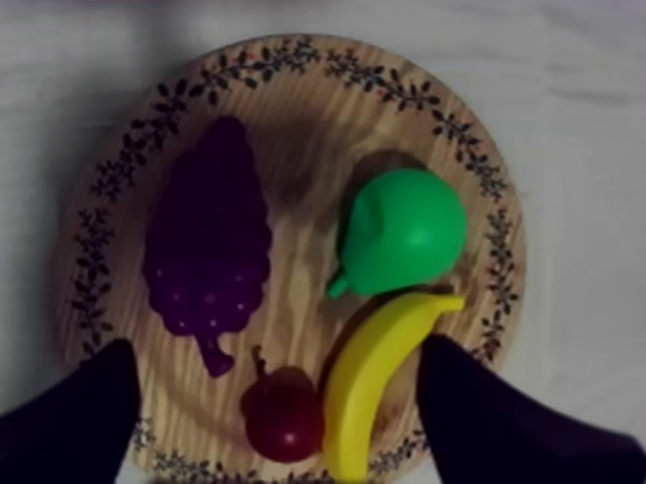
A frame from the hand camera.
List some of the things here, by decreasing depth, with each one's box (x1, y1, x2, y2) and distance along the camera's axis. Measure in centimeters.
yellow toy banana: [324, 292, 464, 481]; 28.6 cm
round wooden board: [55, 35, 525, 481]; 28.4 cm
red toy cherry: [241, 346, 324, 463]; 27.8 cm
green toy pear: [328, 169, 466, 298]; 25.5 cm
purple toy grapes: [144, 117, 271, 378]; 23.6 cm

